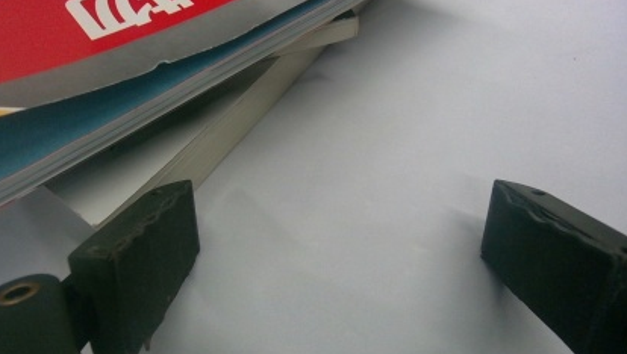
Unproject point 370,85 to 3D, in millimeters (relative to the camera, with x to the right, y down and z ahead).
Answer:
(22, -36, 128)

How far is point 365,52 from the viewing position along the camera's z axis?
0.446 ft

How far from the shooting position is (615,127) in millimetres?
119

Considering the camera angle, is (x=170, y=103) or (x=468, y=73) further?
(x=468, y=73)

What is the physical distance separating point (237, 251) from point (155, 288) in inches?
1.25

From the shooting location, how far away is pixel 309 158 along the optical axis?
0.369ft

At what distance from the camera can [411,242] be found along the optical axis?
0.099 meters

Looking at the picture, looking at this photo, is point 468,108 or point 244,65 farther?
point 468,108

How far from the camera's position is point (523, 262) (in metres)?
0.075

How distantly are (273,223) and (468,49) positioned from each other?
0.109 meters

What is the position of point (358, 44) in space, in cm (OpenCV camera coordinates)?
(1.9, -5.6, 13.8)

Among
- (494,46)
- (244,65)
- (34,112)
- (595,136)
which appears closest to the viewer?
(34,112)

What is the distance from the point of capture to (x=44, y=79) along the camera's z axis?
7.3 centimetres

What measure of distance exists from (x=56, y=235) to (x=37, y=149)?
0.044m

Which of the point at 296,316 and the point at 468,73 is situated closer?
the point at 296,316

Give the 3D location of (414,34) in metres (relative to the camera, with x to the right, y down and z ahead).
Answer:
(0.043, -0.062, 0.141)

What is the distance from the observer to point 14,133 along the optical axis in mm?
68

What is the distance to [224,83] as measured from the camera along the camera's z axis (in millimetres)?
103

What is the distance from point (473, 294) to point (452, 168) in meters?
0.040

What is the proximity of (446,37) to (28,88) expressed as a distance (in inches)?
5.65

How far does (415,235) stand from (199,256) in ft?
0.214

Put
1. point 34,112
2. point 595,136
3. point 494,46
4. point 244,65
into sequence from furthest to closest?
point 494,46 > point 595,136 > point 244,65 > point 34,112

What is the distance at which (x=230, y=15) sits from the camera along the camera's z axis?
90 mm
